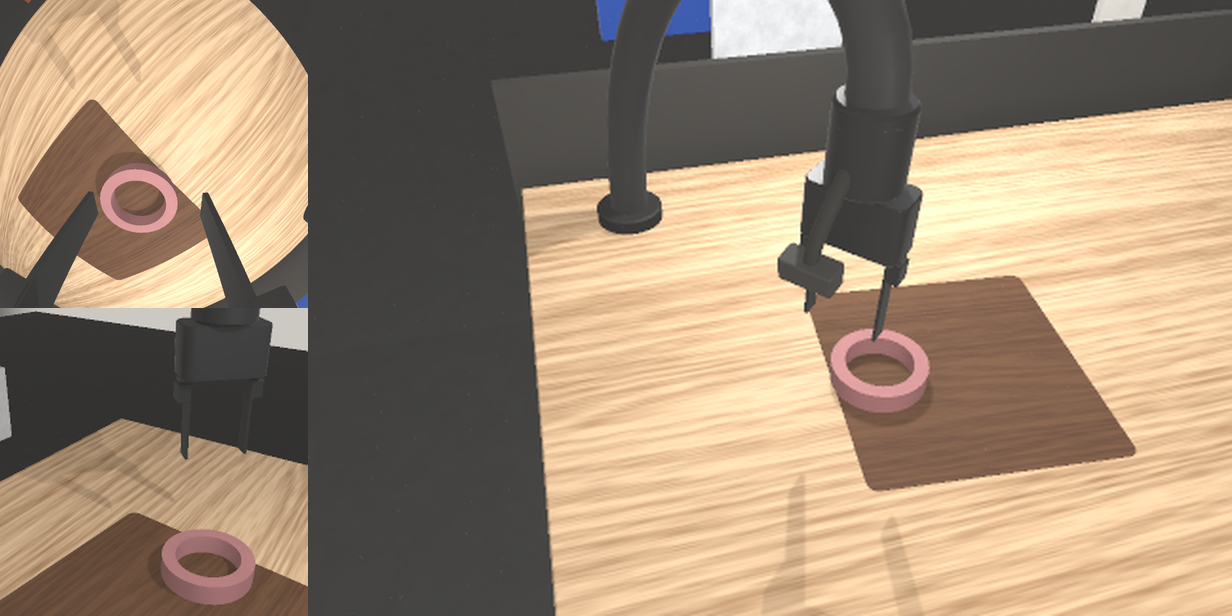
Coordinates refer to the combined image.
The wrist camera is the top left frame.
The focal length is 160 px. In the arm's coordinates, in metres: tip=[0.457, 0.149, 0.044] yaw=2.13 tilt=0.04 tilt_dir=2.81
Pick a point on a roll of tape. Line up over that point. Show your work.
Roll of tape: at (132, 219)
Where the gripper would land: (151, 153)
Error right in the image: about -0.031 m
Error up in the image: about -0.103 m
Image right, in the arm's axes = (cos(yaw), sin(yaw)) = (cos(2.13), sin(2.13)) = (-0.531, 0.848)
Image up, in the arm's axes = (-sin(yaw), cos(yaw)) = (-0.848, -0.531)
Move = error right * image right + error up * image up = -0.031 * (-0.531, 0.848) + (-0.103) * (-0.848, -0.531) = (0.104, 0.028) m
New position = tip + move = (0.457, 0.149) + (0.104, 0.028) = (0.561, 0.177) m
Length of the move = sqrt(0.104^2 + 0.028^2) = 0.108 m
Already lined up (within 0.02 m)? 0.108 >= 0.02, so no
